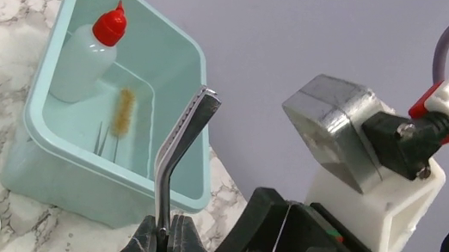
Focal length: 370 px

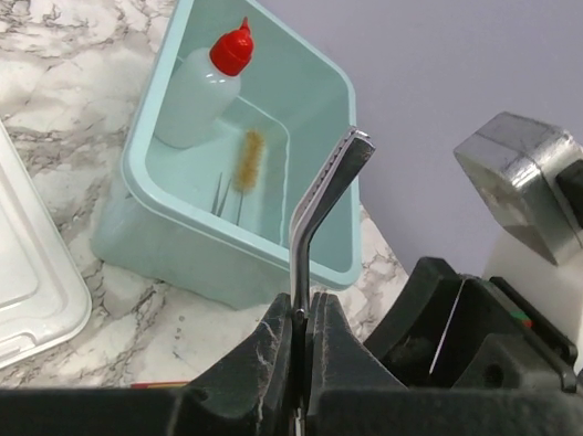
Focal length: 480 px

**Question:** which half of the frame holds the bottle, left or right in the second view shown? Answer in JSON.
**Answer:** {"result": "left"}

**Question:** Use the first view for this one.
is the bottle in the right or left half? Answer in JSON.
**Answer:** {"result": "left"}

